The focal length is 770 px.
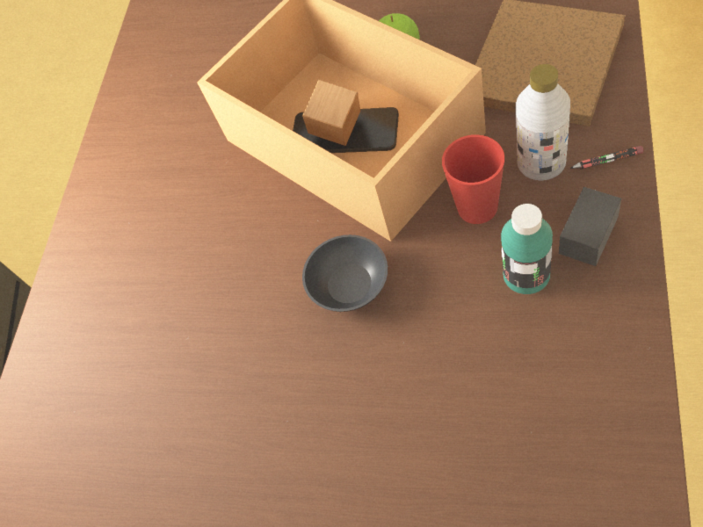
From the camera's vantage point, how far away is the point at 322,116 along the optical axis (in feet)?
3.242

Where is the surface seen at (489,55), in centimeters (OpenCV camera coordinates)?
(18.7, -28.3, 105.0)

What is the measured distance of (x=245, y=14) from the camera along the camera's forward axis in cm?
121.8

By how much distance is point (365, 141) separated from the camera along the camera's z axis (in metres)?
1.030

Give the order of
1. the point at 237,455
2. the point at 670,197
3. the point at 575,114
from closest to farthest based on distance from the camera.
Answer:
1. the point at 237,455
2. the point at 575,114
3. the point at 670,197

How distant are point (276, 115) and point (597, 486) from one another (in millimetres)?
645

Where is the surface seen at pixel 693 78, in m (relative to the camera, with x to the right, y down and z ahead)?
(0.886, -0.479, 2.000)

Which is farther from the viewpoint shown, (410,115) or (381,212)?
(410,115)

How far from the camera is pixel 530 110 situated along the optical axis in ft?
2.843

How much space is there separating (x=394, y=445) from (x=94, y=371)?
386 millimetres

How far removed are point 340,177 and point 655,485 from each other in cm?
47.1

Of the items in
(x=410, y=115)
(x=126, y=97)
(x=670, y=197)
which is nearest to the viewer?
(x=410, y=115)

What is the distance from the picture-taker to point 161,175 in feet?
3.563

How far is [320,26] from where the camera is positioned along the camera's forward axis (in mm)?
1078

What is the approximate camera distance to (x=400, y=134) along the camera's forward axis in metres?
1.035

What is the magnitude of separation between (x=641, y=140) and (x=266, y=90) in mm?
507

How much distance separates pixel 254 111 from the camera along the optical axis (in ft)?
3.109

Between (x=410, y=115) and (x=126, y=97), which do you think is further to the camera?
(x=126, y=97)

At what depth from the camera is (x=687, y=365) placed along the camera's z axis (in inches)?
64.54

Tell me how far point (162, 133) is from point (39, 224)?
4.025 feet

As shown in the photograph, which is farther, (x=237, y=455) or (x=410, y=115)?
(x=410, y=115)

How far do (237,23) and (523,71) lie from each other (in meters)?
0.463

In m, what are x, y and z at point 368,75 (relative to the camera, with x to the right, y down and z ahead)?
(0.024, -0.266, 1.091)
